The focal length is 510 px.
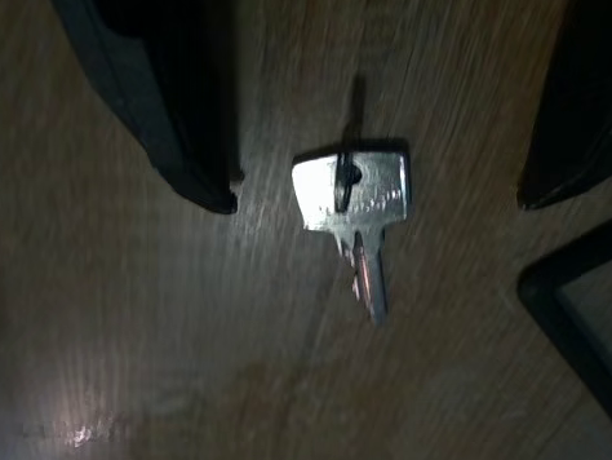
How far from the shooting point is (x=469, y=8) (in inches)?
3.71

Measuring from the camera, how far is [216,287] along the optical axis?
0.14 metres

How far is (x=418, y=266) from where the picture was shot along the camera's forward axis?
12.7 centimetres

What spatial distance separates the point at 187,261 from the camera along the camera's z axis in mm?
133

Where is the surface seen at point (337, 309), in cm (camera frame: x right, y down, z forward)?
(0.9, 2.1, 13.7)

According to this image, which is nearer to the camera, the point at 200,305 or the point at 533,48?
the point at 533,48

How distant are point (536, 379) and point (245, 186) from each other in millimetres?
102

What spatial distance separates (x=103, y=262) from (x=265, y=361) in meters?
0.05

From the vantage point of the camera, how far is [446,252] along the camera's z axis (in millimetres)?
124

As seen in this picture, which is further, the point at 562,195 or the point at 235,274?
the point at 235,274

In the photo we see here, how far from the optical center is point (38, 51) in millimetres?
104

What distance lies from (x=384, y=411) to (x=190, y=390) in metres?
0.06

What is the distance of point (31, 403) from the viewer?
16.9cm

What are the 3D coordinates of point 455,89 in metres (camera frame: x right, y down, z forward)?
(0.030, -0.028, 0.103)

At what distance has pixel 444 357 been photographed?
144 mm

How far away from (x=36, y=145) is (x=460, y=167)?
0.305 ft
